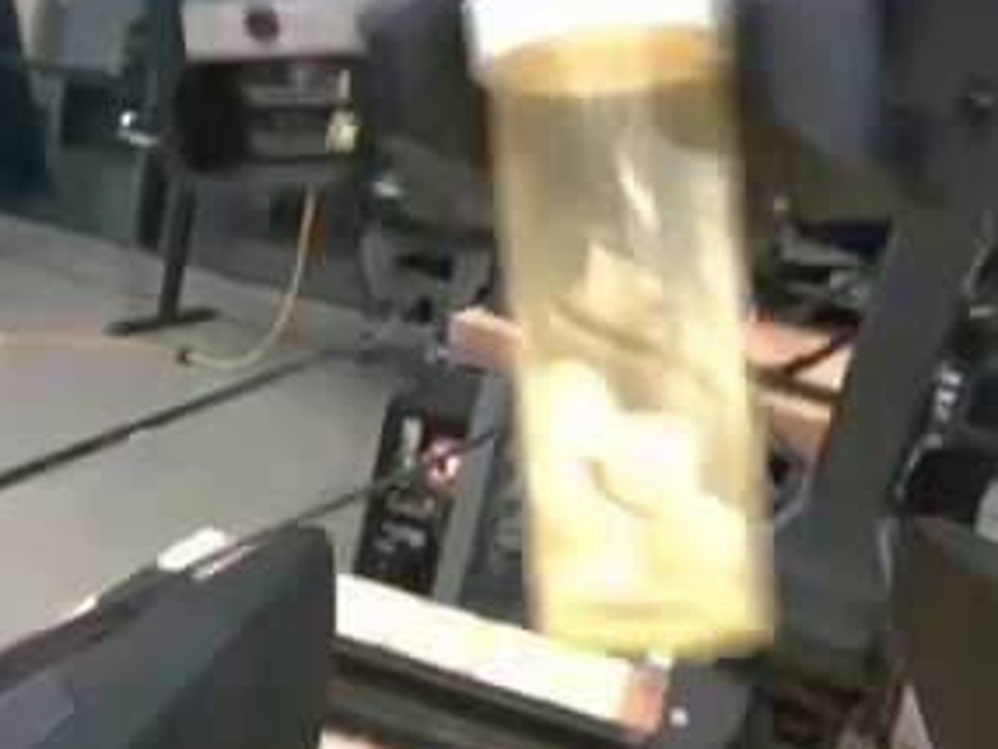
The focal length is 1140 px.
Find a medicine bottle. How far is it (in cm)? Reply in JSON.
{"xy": [625, 299], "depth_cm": 10.4}
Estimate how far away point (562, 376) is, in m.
0.105
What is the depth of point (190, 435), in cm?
369.4
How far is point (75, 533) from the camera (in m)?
2.810
